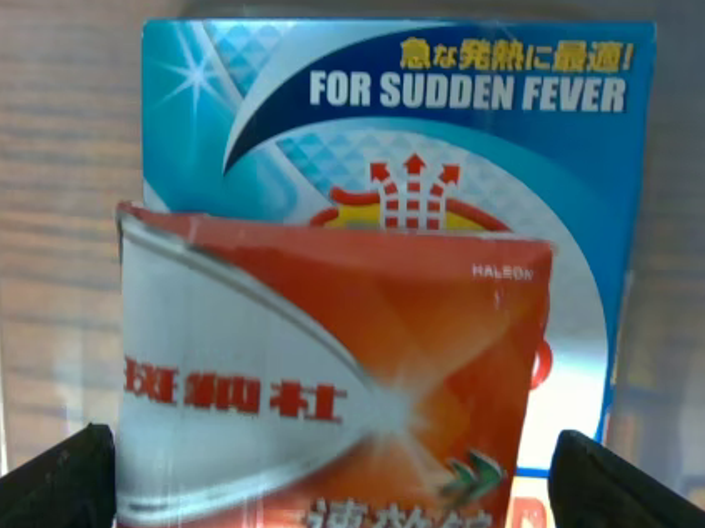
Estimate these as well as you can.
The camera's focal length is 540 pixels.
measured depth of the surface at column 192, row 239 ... 3.3 in
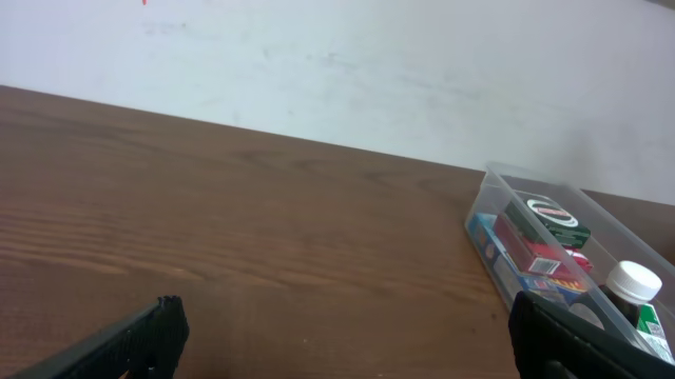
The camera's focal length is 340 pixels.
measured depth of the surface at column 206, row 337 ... 10.2 in
